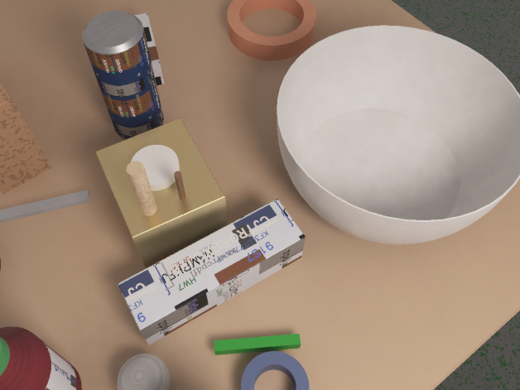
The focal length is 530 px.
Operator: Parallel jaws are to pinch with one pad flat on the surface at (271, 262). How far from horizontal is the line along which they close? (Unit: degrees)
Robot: 0°
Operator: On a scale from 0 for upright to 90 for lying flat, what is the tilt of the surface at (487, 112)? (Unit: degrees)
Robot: 13°
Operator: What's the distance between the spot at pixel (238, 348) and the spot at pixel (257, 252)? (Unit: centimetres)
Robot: 8 centimeters
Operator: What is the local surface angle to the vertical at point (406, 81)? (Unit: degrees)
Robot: 21°
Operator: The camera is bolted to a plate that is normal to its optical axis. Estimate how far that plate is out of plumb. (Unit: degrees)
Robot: 60°
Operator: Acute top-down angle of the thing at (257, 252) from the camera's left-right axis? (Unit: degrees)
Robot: 32°
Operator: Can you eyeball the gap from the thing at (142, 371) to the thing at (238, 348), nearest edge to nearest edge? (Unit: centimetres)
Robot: 4 centimeters
